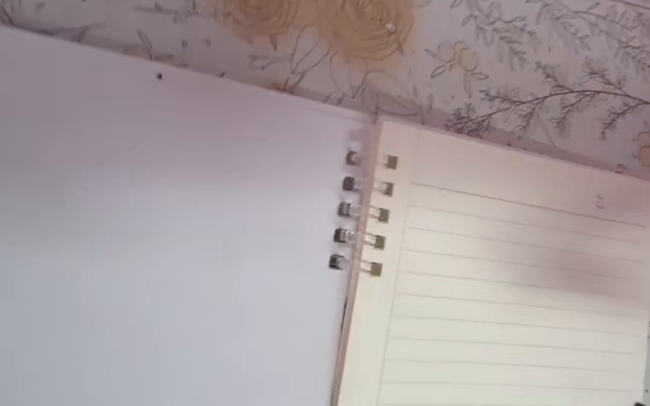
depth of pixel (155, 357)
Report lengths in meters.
0.187 meters
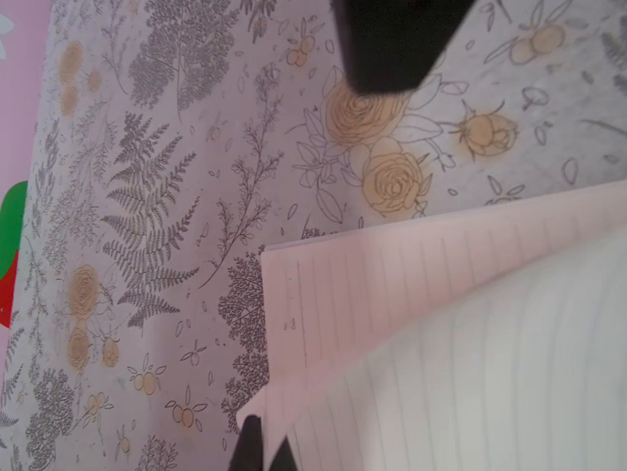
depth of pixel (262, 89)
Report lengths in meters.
0.186 meters
